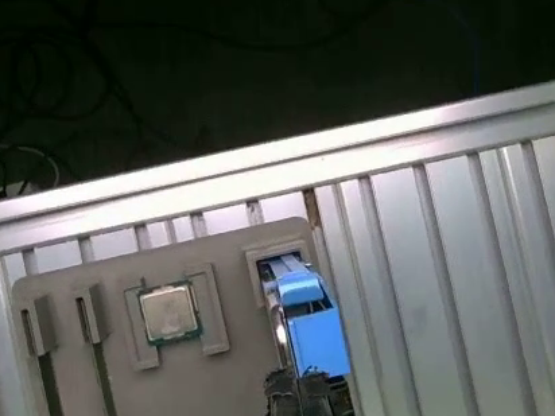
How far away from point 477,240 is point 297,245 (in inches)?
5.35

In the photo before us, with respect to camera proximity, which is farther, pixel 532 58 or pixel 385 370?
pixel 532 58

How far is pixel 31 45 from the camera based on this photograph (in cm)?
117.7

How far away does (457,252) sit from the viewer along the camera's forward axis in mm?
382

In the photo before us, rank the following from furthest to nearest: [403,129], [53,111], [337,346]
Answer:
[53,111] > [403,129] > [337,346]

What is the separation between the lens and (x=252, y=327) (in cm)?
36.3

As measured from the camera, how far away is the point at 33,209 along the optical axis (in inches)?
14.21

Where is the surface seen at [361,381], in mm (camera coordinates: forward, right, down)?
(377, 58, 120)

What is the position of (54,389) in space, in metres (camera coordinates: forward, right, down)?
(0.351, -0.149, 0.121)

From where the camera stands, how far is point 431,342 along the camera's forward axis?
1.247 feet

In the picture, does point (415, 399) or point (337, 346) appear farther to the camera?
point (415, 399)

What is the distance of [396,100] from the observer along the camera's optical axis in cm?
123.1

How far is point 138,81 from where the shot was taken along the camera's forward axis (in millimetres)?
1189

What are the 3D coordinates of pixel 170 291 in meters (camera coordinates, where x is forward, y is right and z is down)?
(0.348, -0.070, 0.054)

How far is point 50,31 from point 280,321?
1175 mm

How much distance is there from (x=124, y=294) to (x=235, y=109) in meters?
0.897

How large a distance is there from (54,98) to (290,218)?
99.8 cm

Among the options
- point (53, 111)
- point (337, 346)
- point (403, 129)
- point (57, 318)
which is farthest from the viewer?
point (53, 111)

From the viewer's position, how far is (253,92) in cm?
120.6

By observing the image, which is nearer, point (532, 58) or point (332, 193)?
point (332, 193)

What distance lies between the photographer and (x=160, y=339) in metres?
0.350

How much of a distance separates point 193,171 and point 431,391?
226 millimetres

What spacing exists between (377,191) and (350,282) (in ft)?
0.216
